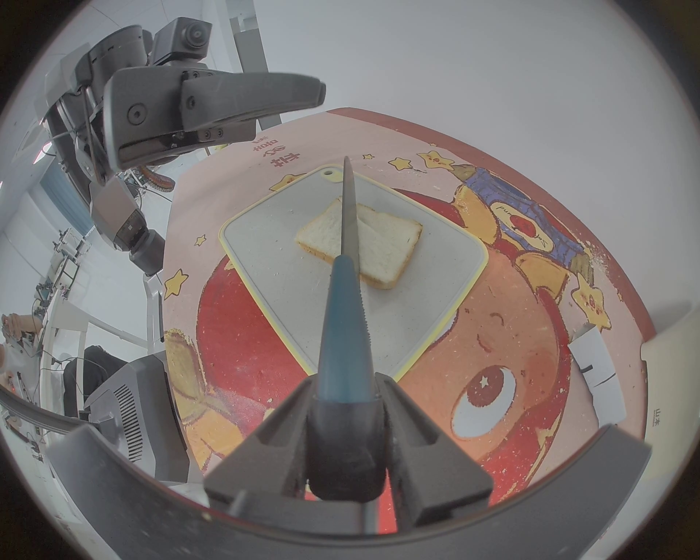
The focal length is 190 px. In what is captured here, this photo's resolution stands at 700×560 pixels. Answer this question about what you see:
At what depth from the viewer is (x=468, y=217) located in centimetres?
19.2

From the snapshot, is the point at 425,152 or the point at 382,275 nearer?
the point at 382,275

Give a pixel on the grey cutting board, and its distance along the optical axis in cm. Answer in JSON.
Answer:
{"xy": [291, 291], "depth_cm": 15.6}

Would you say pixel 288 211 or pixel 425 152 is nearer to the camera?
pixel 288 211

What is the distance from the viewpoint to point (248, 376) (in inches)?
4.90

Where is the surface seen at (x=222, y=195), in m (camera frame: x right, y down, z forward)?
(-0.211, -0.140, 0.263)

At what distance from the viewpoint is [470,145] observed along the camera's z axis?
305 millimetres

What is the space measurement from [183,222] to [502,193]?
0.501 metres

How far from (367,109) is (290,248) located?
586 mm

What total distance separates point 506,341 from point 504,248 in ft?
0.337

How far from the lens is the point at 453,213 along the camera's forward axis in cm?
19.6

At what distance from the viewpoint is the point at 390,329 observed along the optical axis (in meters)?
0.134

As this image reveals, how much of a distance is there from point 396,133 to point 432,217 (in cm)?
28.7

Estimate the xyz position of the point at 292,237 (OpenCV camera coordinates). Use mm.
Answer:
(-59, -44, 189)

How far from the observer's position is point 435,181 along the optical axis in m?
0.231

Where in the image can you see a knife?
(342, 321)

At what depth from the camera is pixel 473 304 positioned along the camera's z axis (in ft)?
0.455

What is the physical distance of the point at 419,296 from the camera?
145mm
